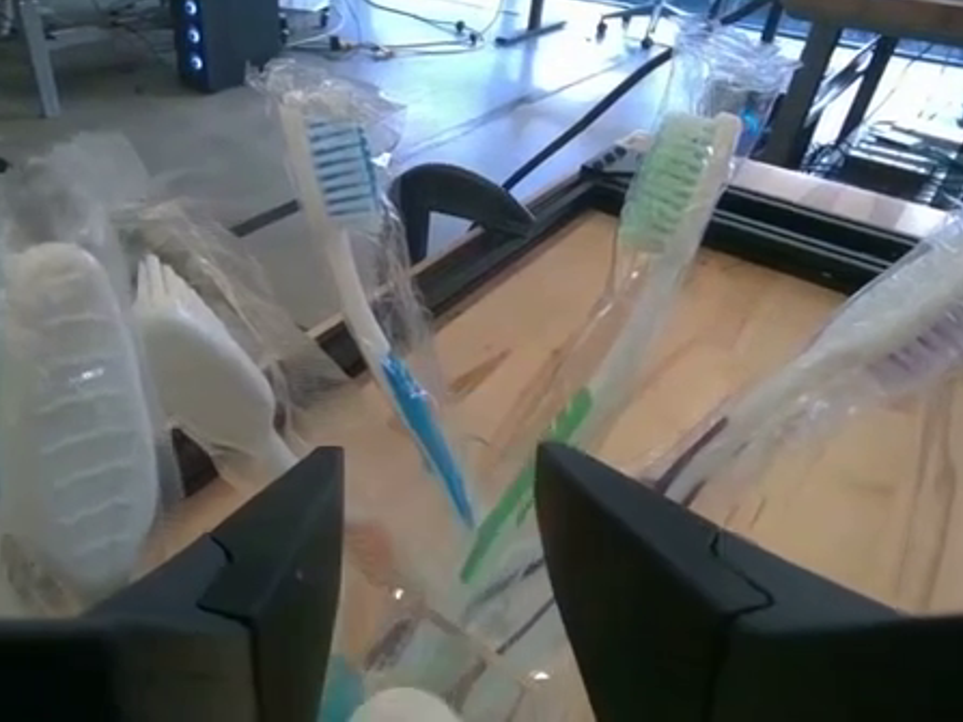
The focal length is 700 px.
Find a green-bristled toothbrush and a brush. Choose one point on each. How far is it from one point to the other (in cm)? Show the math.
Green-bristled toothbrush: pixel (688, 162), depth ~ 13.7 cm
Brush: pixel (80, 475), depth ~ 8.2 cm
Difference across the image ~ 10.8 cm
Depth difference = 13.7 - 8.2 = 5.5 cm
Total distance = sqrt(difference across the image**2 + depth difference**2) = sqrt(10.8**2 + 5.5**2) = 12.1 cm
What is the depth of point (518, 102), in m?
3.219
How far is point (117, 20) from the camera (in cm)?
348.2
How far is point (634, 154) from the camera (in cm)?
54.7
